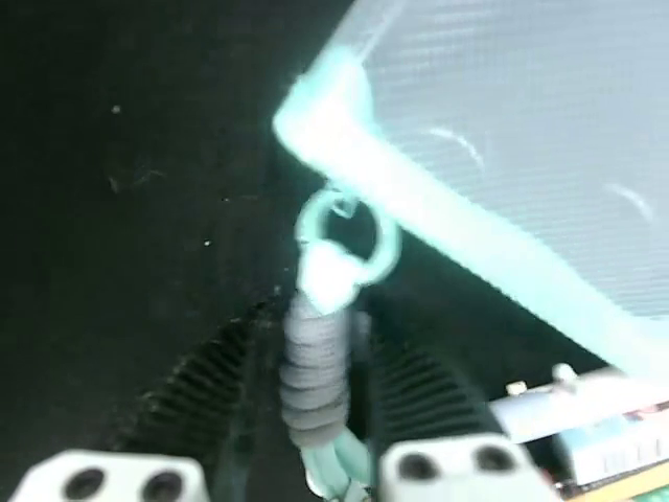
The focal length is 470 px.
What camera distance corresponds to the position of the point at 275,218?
0.376 ft

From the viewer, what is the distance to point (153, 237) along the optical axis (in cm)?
11.4

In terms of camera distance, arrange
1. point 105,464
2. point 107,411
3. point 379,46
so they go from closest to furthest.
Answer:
1. point 105,464
2. point 379,46
3. point 107,411

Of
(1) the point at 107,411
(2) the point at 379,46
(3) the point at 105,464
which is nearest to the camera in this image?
(3) the point at 105,464

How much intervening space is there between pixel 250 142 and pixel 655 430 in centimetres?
13.7

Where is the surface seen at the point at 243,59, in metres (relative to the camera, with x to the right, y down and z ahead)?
(-0.018, -0.039, 0.100)

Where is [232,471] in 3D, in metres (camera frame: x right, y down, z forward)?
(-0.017, 0.041, 0.087)

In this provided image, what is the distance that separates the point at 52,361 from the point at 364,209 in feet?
0.304

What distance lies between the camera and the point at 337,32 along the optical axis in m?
0.100

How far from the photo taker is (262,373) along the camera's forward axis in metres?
0.112

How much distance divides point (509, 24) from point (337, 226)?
58 mm

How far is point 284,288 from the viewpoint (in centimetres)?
12.2

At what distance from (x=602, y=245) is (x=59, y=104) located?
132mm

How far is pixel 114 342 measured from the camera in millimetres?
126

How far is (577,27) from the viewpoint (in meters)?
0.100

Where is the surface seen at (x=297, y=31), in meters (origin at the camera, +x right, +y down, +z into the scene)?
(-0.006, -0.045, 0.100)

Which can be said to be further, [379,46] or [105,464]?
[379,46]

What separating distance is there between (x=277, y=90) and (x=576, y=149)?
7.0 cm

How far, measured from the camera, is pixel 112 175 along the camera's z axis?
11.0cm

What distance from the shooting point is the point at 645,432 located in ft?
0.440

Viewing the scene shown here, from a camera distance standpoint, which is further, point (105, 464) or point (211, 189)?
point (211, 189)

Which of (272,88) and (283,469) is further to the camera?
(283,469)

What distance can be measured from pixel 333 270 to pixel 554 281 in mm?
58
